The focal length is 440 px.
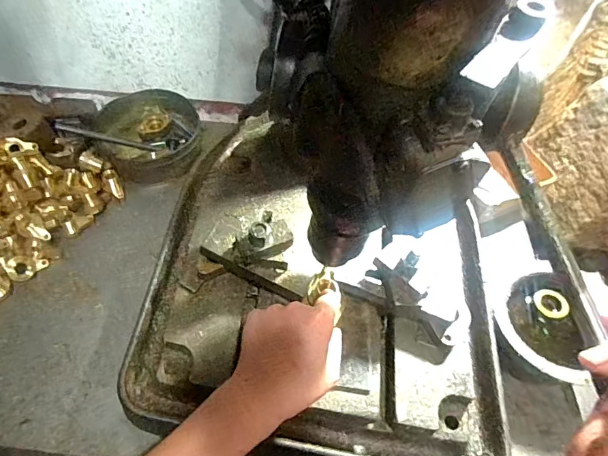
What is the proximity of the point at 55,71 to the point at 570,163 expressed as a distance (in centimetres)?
135.7

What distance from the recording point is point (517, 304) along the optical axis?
1.713ft

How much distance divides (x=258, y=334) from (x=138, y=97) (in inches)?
19.42

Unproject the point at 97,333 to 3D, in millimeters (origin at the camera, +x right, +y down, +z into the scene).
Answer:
(-243, 125, 483)

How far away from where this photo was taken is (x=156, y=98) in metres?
0.687

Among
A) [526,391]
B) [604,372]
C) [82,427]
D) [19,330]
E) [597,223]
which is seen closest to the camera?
[604,372]

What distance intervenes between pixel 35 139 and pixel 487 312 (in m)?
0.618

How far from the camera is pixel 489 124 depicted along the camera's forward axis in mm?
307

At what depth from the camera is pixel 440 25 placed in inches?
8.10

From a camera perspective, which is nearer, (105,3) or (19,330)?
(19,330)

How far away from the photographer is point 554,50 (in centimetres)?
88.4

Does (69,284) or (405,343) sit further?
(69,284)

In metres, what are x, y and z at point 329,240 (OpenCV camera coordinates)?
(0.020, 0.011, 0.388)

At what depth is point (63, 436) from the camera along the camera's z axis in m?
0.417

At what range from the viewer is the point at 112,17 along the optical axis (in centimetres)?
112.7

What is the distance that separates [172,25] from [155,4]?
0.065m

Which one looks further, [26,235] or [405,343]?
[26,235]

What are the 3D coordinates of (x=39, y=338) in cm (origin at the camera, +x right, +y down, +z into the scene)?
(-30.9, 12.9, 46.9)

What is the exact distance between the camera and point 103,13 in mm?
1119

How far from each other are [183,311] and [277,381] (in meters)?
0.157

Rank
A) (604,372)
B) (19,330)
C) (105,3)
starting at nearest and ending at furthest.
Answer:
(604,372) < (19,330) < (105,3)

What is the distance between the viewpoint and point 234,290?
0.465m

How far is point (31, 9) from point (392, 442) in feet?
4.386
